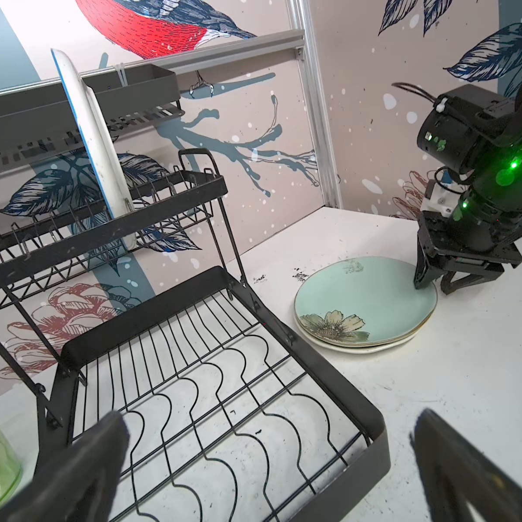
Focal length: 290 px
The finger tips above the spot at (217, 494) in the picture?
Yes.
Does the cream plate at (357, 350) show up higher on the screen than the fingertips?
Yes.
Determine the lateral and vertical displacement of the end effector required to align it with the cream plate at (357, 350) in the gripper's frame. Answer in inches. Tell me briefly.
Move 4.6in right and 7.0in down.
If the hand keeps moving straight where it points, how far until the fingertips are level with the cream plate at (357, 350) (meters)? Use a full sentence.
In the pointing direction, the distance still to close between the jaws and the cream plate at (357, 350) is 0.216m.
